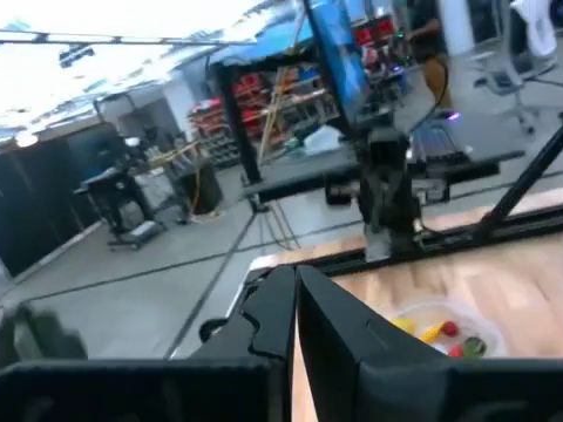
Query: From this vantage point, how far off is point 223,246?
Options: 587 cm | 357 cm
Result: 357 cm
Query: Estimate the camera's range to point 12,250.
Options: 236 cm | 444 cm
Result: 444 cm
Query: Can you tell if point 177,97 is more than 1100 cm away from the camera?
Options: Yes | No
Result: No
Query: Which object, point 137,310 or point 21,236, has more distance to the camera?
Options: point 137,310 | point 21,236
Result: point 21,236
Query: Quick check: how far is point 12,250 from point 17,34?
Options: 252 cm | 547 cm | 1186 cm
Result: 252 cm
Query: Estimate the distance that separates point 2,75 and point 21,236.
Options: 91 cm | 194 cm
Result: 194 cm
